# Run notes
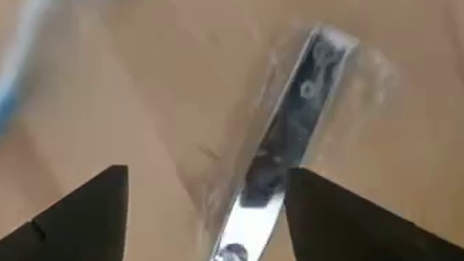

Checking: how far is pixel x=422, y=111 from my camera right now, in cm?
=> 14.0 centimeters.
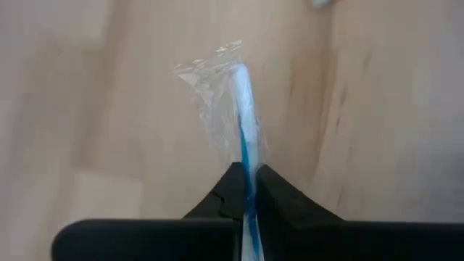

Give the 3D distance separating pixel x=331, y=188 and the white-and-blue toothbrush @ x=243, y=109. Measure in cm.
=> 6.3 centimeters.
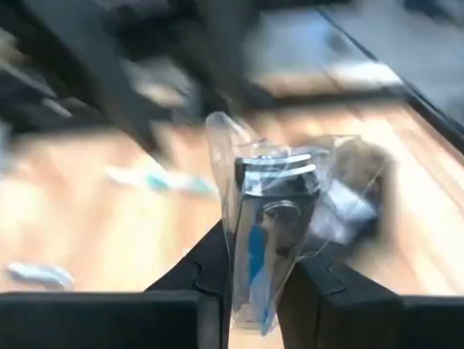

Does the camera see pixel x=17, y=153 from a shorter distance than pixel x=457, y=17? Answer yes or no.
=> Yes.
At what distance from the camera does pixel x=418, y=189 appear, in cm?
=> 39.7 centimeters.
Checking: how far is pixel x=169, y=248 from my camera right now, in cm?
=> 35.3 centimeters.
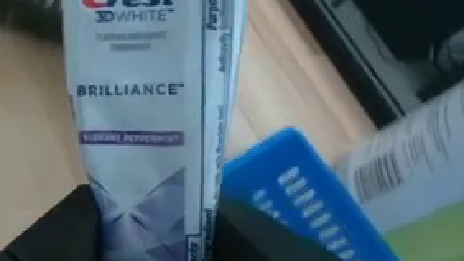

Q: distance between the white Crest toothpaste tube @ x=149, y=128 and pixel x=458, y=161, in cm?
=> 26.1 centimeters.
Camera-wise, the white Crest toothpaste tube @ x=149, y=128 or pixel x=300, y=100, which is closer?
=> The white Crest toothpaste tube @ x=149, y=128.
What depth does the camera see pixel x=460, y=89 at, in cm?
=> 34.3 centimeters.
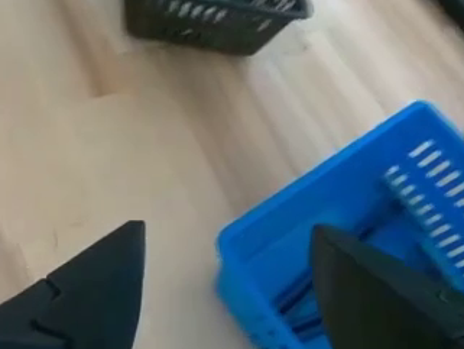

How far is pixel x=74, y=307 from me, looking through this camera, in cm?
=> 6.4 centimeters.
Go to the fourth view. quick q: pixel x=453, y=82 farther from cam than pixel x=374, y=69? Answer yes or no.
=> Yes.
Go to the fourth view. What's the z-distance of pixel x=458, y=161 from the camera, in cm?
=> 31.6 centimeters.
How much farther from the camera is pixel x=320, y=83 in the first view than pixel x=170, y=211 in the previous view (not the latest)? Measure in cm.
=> 4.7 centimeters.
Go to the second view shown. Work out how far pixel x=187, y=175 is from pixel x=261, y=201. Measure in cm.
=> 5.8 centimeters.
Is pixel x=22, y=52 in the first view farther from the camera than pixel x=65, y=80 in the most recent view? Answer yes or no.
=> No.
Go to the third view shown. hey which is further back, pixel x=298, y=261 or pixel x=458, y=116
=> Pixel x=458, y=116.
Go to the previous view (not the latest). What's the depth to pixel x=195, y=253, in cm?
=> 9.2 centimeters.
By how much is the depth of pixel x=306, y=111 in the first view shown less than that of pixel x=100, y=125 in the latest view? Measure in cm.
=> 10.8 centimeters.
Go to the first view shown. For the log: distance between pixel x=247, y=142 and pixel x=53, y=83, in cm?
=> 6.4 centimeters.
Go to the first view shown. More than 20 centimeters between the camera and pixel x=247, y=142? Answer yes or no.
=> No.
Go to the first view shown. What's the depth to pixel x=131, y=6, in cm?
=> 13.1 centimeters.
